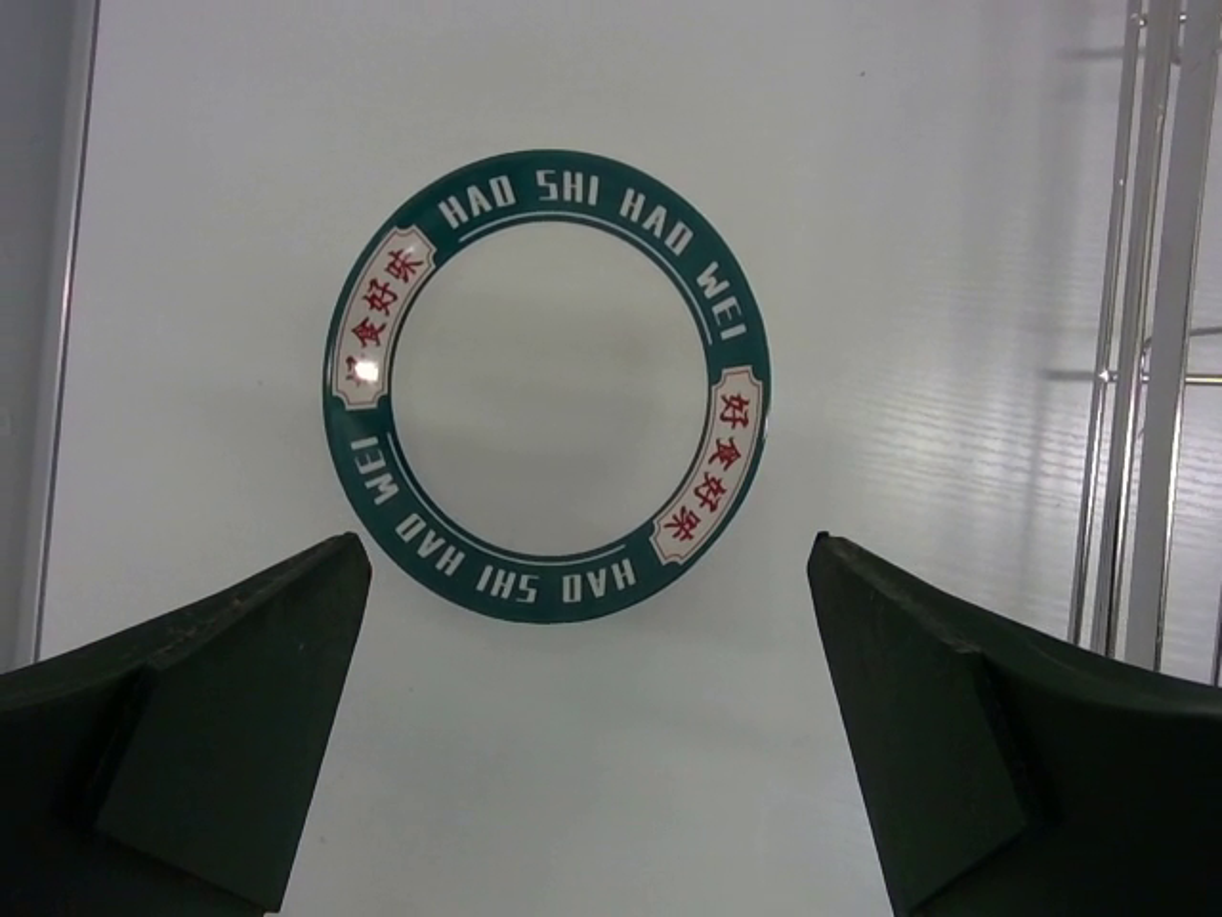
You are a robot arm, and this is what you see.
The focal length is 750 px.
[request] Would the green-rimmed plate at column 545, row 383 make it through a 82 millimetres-wide passage?
[reply] no
